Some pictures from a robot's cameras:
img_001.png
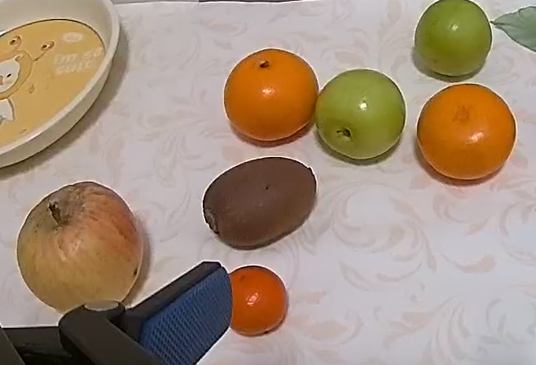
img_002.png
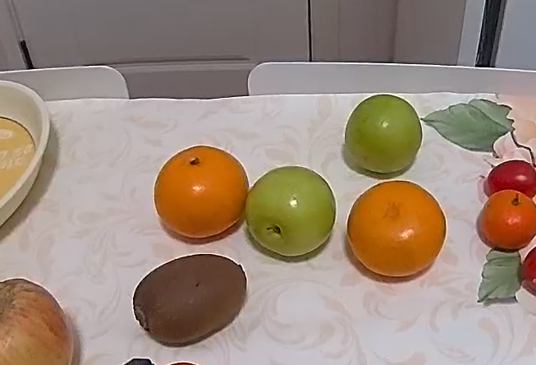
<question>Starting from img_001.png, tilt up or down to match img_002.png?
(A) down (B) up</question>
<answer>B</answer>
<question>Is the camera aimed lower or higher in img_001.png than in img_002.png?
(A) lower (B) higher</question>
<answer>A</answer>
